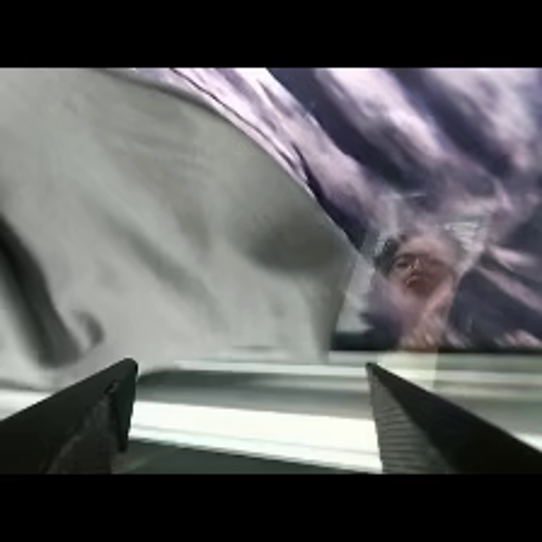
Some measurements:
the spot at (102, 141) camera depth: 19.4 cm
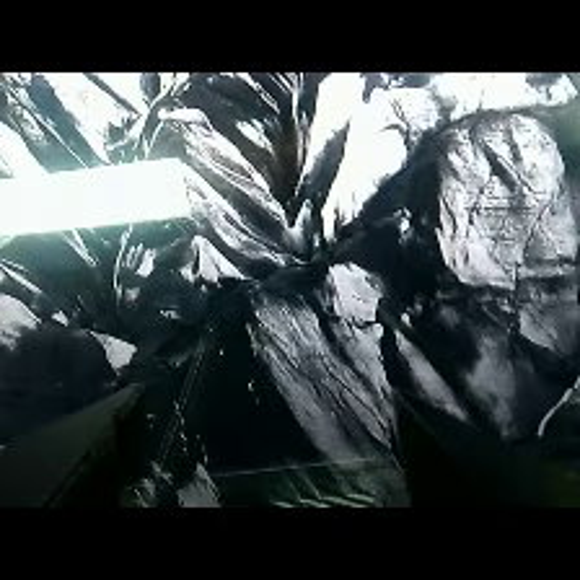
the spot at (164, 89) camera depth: 26.7 cm
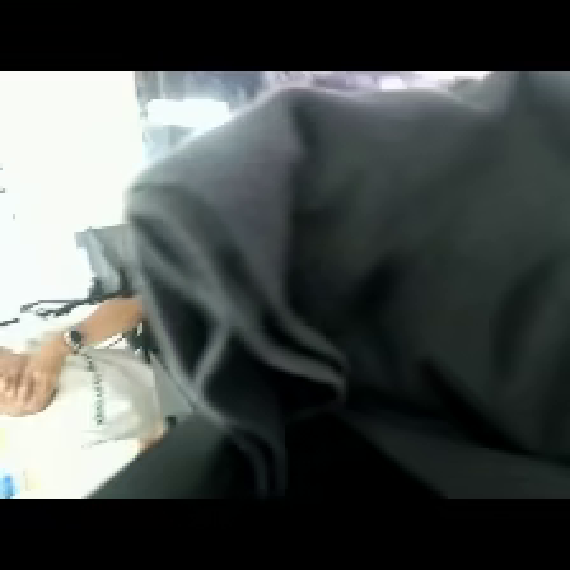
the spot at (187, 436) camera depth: 12.2 cm
